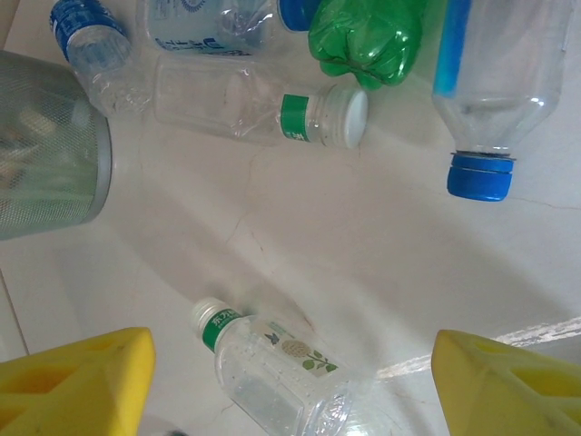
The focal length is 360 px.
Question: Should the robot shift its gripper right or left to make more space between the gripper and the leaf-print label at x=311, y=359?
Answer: left

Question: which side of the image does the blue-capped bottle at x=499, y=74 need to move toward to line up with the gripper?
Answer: left

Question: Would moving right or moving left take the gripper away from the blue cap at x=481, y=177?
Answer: left

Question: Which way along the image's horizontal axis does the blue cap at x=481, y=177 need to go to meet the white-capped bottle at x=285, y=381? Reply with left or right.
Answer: left

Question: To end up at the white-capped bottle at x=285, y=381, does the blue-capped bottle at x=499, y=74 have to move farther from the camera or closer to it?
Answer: farther

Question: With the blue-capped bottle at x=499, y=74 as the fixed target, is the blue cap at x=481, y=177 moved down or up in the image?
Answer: up

